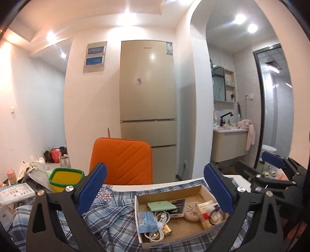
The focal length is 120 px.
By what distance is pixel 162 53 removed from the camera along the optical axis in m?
0.994

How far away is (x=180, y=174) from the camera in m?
1.641

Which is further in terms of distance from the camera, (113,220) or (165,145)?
(165,145)

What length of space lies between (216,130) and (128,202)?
135.0 centimetres

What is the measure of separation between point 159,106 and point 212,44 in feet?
5.840

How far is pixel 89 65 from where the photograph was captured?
131.6 centimetres

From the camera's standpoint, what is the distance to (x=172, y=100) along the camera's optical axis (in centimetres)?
107.3

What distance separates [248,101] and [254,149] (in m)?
0.822

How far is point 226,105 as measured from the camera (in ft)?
5.745

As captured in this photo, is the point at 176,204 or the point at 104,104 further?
the point at 104,104

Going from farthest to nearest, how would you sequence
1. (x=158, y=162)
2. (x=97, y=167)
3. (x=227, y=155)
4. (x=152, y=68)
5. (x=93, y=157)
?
1. (x=227, y=155)
2. (x=158, y=162)
3. (x=152, y=68)
4. (x=93, y=157)
5. (x=97, y=167)

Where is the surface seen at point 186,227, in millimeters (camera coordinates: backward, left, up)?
(-233, -89, -268)

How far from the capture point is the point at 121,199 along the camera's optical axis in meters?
0.356

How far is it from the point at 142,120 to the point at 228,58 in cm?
210.5

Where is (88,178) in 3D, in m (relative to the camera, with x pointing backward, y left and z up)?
(-0.083, 0.055, -0.041)

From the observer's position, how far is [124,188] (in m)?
0.435

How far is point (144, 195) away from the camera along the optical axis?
341 millimetres
